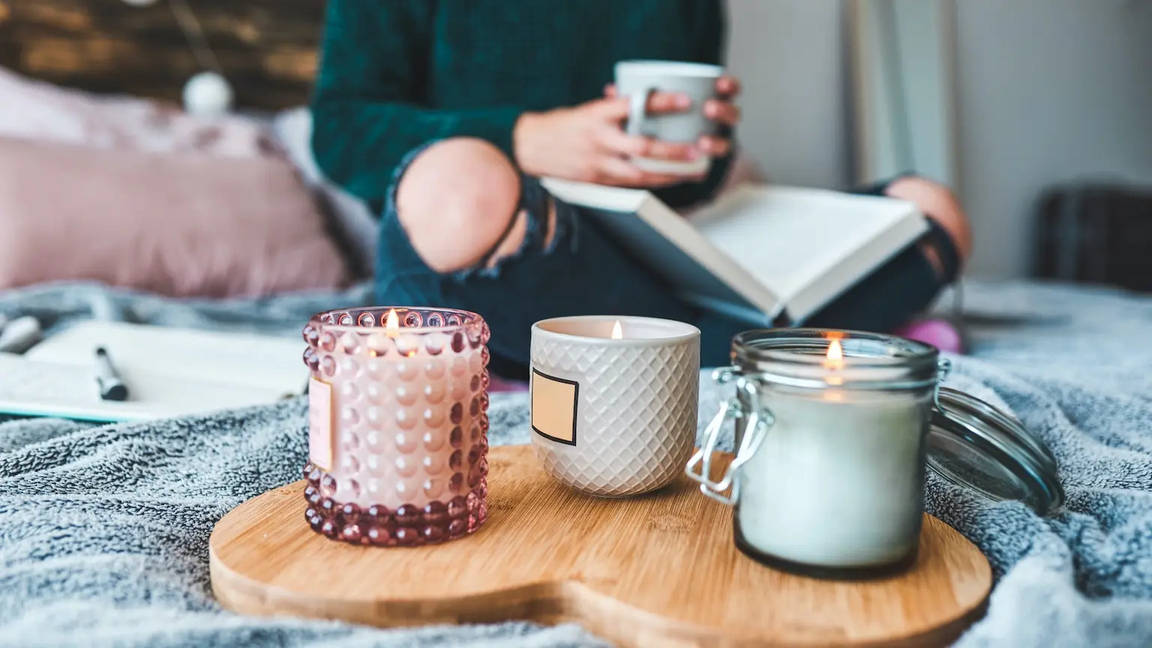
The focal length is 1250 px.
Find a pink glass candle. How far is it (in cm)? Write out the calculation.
Pixel: (397, 426)
Endpoints: (394, 545), (399, 308)
Size in pixels = √((399 - 394)² + (545 - 308)²) = 237 px
Actual size ≈ 10.3 cm
Depth = focal length · actual size / size in pixels = 1250 · 10.3 / 237 = 54.3 cm
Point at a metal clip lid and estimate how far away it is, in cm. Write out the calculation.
Pixel: (991, 453)
Endpoints: (932, 413), (1062, 502)
Size in pixels = √((1062 - 932)² + (502 - 413)²) = 158 px
Actual size ≈ 7.2 cm
Depth = focal length · actual size / size in pixels = 1250 · 7.2 / 158 = 57.0 cm
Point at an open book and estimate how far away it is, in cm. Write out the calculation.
Pixel: (754, 244)
Endpoints: (543, 182), (913, 241)
Size in pixels = √((913 - 543)² + (241 - 182)²) = 375 px
Actual size ≈ 29.5 cm
Depth = focal length · actual size / size in pixels = 1250 · 29.5 / 375 = 98.3 cm
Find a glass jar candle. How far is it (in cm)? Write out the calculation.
Pixel: (825, 450)
Endpoints: (820, 574), (832, 332)
Size in pixels = √((832 - 820)² + (574 - 332)²) = 242 px
Actual size ≈ 9.8 cm
Depth = focal length · actual size / size in pixels = 1250 · 9.8 / 242 = 50.6 cm
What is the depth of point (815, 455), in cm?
50.1
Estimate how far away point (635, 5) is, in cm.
130.0
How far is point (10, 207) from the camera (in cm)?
122.1
